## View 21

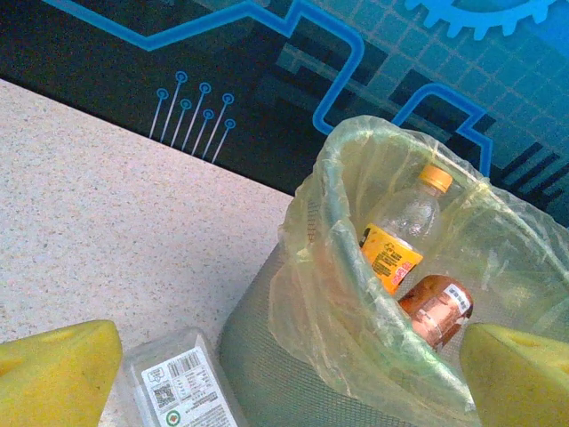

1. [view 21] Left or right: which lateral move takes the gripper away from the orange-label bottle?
left
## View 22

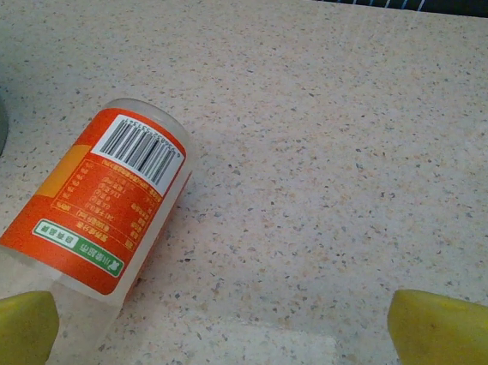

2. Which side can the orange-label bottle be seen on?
left
